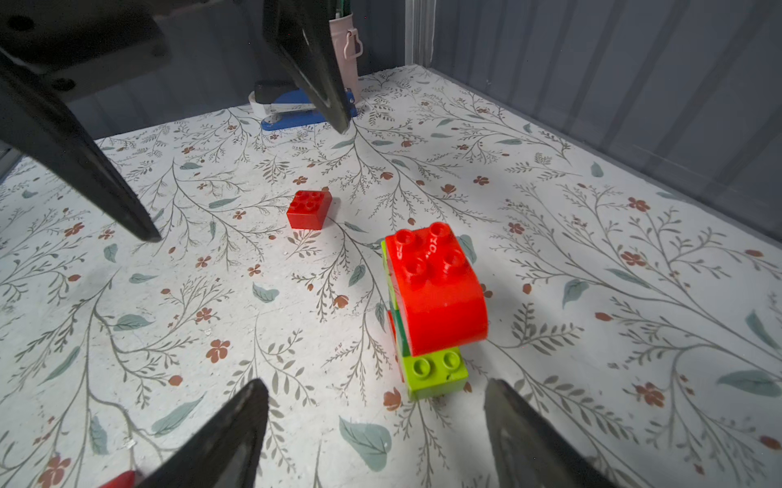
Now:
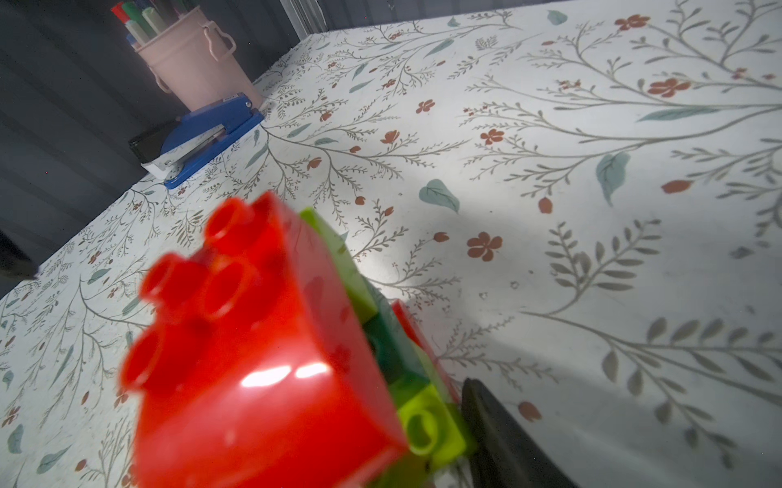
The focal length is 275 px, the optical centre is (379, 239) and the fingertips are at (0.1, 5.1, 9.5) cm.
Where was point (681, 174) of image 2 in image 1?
[609, 311]
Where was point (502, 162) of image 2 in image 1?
[514, 248]
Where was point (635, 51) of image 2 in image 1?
[628, 225]
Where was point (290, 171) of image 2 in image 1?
[366, 171]
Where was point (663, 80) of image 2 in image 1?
[632, 253]
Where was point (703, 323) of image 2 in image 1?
[574, 387]
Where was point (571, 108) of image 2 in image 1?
[572, 239]
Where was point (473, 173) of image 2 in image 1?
[493, 245]
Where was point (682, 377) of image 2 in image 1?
[550, 405]
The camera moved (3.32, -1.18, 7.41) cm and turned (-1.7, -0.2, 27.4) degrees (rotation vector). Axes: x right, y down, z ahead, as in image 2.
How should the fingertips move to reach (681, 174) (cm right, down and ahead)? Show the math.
In image 1: (609, 311)
Lens distortion: small
Corrected for the turn = (609, 311) rotated by (1.7, 0.2, -27.4) degrees = (616, 189)
Parallax in x = 616 − 681 = -65 px
Pixels from centre = 616 − 379 = 237 px
Depth = (focal length × move right − pixels from centre × move ahead) / parallax = (275 × 3.32 − 237 × 7.41) / (-65) = (913 − 1756.17) / (-65) = -843.17 / (-65) = 13.0 cm
Right of the camera ≈ 14.4 cm
Down from the camera ≈ -2.9 cm
Offset = (right, down, depth) − fingertips = (14.4, -2.9, 13.0) − (0.1, 5.1, 9.5) = (14.3, -8.0, 3.5) cm
Between the fingers? no
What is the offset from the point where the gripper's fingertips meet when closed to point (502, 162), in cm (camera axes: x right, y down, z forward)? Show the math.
In image 1: (514, 248)
Lens distortion: small, but non-square pixels can throw off triangulation
Estimated depth ≈ 16.7 cm
Right of the camera ≈ 7.6 cm
Down from the camera ≈ -4.4 cm
Offset = (right, down, depth) − fingertips = (7.6, -4.4, 16.7) − (0.1, 5.1, 9.5) = (7.5, -9.5, 7.2) cm
Between the fingers? no
